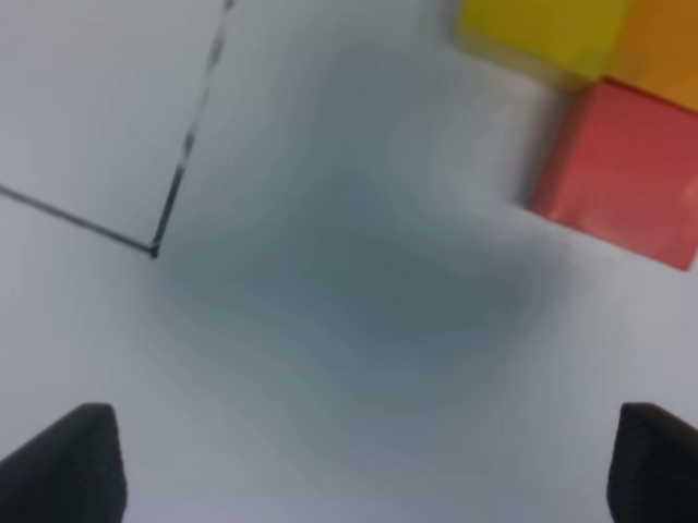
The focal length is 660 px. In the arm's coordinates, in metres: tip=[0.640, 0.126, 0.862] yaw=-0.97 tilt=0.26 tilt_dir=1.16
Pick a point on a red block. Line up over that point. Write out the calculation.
Red block: at (618, 182)
Spot straight below the gripper: (406, 294)
Gap right in the image ≈ 0.058 m
Gap up in the image ≈ 0.042 m
Image right, in the arm's axes = (cos(yaw), sin(yaw)) = (cos(-0.97), sin(-0.97)) = (0.565, -0.825)
Image up, in the arm's axes = (-sin(yaw), cos(yaw)) = (0.825, 0.565)
Move = gap right × image right + gap up × image up = 0.058 × (0.565, -0.825) + 0.042 × (0.825, 0.565) = (0.067, -0.024) m
Goal = tip + move = (0.640, 0.126) + (0.067, -0.024) = (0.707, 0.102) m
Length of the move = √(0.067² + (-0.024)²) = 0.071 m
Already lined up (within 0.02 m)? 0.071 ≥ 0.02, so no
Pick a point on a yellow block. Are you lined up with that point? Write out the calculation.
Yellow block: at (556, 40)
Spot straight below the gripper: (406, 294)
Gap right in the image ≈ 0.040 m
Gap up in the image ≈ 0.077 m
Image right, in the arm's axes = (cos(yaw), sin(yaw)) = (cos(-0.97), sin(-0.97)) = (0.565, -0.825)
Image up, in the arm's axes = (-sin(yaw), cos(yaw)) = (0.825, 0.565)
Move = gap right × image right + gap up × image up = 0.040 × (0.565, -0.825) + 0.077 × (0.825, 0.565) = (0.086, 0.011) m
Goal = tip + move = (0.640, 0.126) + (0.086, 0.011) = (0.726, 0.137) m
Length of the move = √(0.086² + 0.011²) = 0.087 m
Lined up (within 0.02 m)? 0.087 ≥ 0.02, so no
